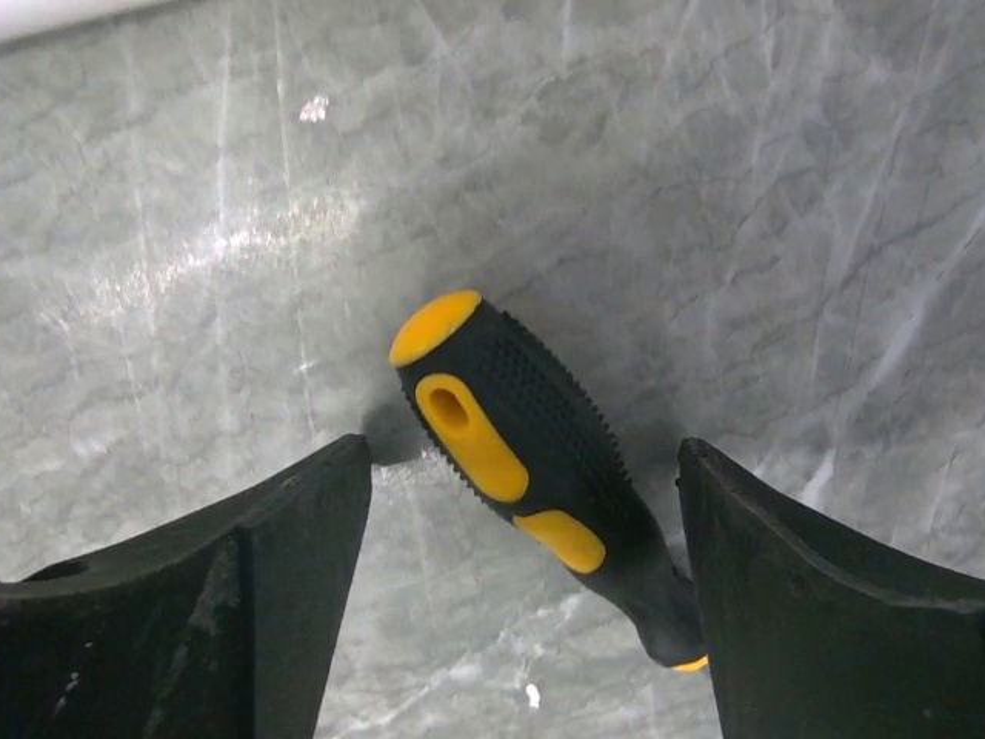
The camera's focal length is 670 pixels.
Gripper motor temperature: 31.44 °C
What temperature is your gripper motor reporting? 31.44 °C
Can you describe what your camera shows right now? A black and yellow handle, like a screwdriver's, lies on a scuffed grey surface between two dark gripper fingers, with a bit of something white in the top left corner.
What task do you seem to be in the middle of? I seem to be lining up my open gripper to pick up a black and yellow tool handle.
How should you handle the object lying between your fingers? Close the fingers around the thick, textured part of the handle, turning to line up with its slant first.
